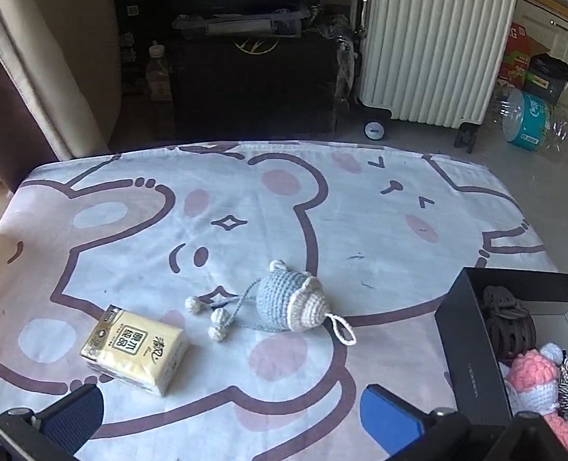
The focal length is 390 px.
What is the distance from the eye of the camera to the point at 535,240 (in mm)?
460

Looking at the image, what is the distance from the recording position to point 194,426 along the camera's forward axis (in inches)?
10.03

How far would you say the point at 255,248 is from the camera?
0.39 m

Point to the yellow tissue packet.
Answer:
(135, 351)

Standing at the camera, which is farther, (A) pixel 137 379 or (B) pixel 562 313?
(B) pixel 562 313

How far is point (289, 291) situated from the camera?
0.30 meters

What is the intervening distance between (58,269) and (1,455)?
1.109 ft

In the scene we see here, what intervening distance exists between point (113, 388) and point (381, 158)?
43.3 cm

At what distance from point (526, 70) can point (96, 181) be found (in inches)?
52.29

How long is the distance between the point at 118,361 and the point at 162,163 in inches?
11.36

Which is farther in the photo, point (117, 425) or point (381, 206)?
point (381, 206)

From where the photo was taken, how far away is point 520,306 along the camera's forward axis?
30.2 centimetres

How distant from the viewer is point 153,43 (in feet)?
2.40

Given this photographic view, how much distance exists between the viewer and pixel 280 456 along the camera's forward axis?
0.802ft

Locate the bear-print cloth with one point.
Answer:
(337, 209)

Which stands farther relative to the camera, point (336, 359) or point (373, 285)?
point (373, 285)

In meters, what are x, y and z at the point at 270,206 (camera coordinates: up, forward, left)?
(0.028, 0.441, 0.014)

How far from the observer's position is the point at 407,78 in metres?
0.83

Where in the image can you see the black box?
[473, 360]

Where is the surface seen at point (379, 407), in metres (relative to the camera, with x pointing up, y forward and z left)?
(-0.057, 0.117, -0.033)
